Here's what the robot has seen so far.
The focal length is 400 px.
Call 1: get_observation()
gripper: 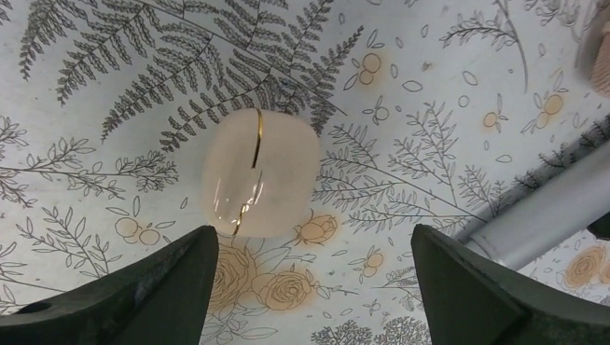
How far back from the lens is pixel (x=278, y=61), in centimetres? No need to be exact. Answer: The camera is separated from pixel (x=278, y=61) by 16cm.
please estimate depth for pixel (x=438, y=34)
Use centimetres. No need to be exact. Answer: In camera coordinates, pixel (x=438, y=34) has a depth of 18cm.
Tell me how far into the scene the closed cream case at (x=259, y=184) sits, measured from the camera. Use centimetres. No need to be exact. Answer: The depth of the closed cream case at (x=259, y=184) is 14cm.
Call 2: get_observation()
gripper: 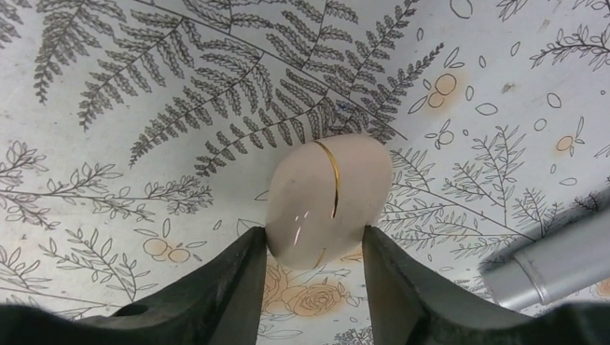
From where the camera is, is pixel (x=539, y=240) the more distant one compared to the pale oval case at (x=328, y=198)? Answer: Yes
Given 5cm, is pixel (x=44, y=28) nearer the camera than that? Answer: No
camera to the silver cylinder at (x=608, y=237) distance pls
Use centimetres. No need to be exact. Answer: The camera's distance to the silver cylinder at (x=608, y=237) comes out to 20cm.
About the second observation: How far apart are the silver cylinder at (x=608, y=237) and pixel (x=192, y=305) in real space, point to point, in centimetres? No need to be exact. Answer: A string stretched from the silver cylinder at (x=608, y=237) to pixel (x=192, y=305) would measure 22cm.
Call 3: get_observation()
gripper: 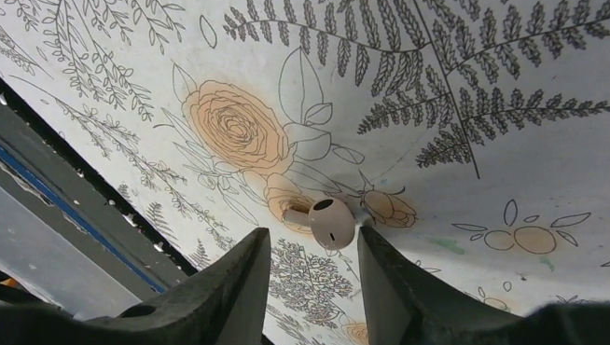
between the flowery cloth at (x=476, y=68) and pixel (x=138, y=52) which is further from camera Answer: Of the flowery cloth at (x=476, y=68) and pixel (x=138, y=52), the more distant from the viewpoint is pixel (x=138, y=52).
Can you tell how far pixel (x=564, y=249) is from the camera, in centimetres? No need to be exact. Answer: The z-distance from the camera to pixel (x=564, y=249) is 11cm.
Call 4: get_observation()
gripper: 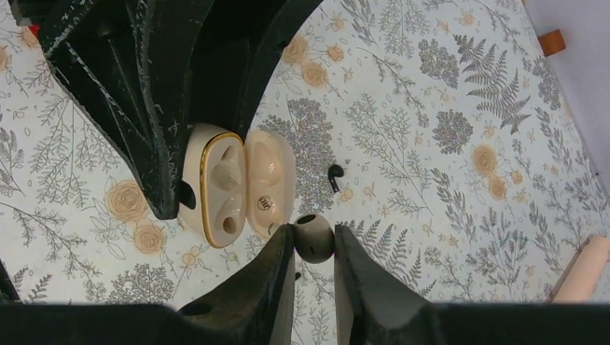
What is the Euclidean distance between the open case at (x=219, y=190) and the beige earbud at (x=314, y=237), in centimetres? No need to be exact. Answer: As the crow flies, the open case at (x=219, y=190) to the beige earbud at (x=314, y=237) is 5cm.
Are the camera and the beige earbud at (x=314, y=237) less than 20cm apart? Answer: Yes
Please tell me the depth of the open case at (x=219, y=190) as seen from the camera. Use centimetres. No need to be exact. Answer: The open case at (x=219, y=190) lies at roughly 16cm from the camera.
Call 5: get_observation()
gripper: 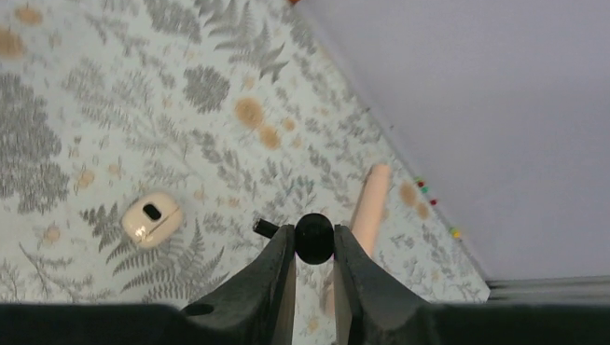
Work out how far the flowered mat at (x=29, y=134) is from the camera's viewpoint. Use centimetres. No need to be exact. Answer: The flowered mat at (x=29, y=134) has a depth from the camera of 37cm.
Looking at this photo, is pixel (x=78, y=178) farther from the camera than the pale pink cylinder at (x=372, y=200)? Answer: No
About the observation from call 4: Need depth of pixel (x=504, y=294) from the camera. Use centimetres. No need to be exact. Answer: Pixel (x=504, y=294) lies at roughly 51cm from the camera.
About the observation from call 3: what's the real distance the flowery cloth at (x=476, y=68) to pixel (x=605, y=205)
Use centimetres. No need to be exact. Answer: The actual distance between the flowery cloth at (x=476, y=68) and pixel (x=605, y=205) is close to 5cm.
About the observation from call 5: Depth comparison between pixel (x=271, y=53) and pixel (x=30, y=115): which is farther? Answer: Of pixel (x=271, y=53) and pixel (x=30, y=115), the one farther from the camera is pixel (x=271, y=53).
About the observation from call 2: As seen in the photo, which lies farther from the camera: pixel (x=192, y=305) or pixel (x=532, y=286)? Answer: Ranking pixel (x=192, y=305) and pixel (x=532, y=286) by depth, the farther comes out as pixel (x=532, y=286).
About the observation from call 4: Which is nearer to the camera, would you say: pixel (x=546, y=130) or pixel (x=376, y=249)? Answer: Between pixel (x=546, y=130) and pixel (x=376, y=249), the one closer to the camera is pixel (x=376, y=249).
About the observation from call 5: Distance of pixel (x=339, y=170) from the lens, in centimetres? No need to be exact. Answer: The estimated depth of pixel (x=339, y=170) from the camera is 57cm.
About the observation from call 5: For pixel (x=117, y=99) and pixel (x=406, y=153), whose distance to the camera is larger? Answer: Depth comparison of pixel (x=117, y=99) and pixel (x=406, y=153): the farther is pixel (x=406, y=153).
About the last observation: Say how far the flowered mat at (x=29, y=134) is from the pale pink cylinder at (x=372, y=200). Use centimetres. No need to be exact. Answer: The estimated distance from the pale pink cylinder at (x=372, y=200) to the flowered mat at (x=29, y=134) is 40cm.
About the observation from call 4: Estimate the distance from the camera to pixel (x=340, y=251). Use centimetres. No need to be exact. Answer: The z-distance from the camera to pixel (x=340, y=251) is 12cm.
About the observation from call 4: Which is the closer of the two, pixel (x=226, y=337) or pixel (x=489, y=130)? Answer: Looking at pixel (x=226, y=337) and pixel (x=489, y=130), the camera sits closer to pixel (x=226, y=337).
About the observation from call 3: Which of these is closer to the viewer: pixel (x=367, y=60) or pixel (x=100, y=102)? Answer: Of the two, pixel (x=367, y=60) and pixel (x=100, y=102), the one nearest the camera is pixel (x=367, y=60).
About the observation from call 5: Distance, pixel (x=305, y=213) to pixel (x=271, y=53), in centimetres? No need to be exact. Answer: Between pixel (x=305, y=213) and pixel (x=271, y=53), the distance is 22cm.
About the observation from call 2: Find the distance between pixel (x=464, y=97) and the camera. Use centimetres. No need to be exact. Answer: The scene depth at pixel (x=464, y=97) is 15cm.
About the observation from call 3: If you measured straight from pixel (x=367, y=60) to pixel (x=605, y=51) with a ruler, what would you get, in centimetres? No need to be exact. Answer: The segment joining pixel (x=367, y=60) and pixel (x=605, y=51) has a length of 5cm.
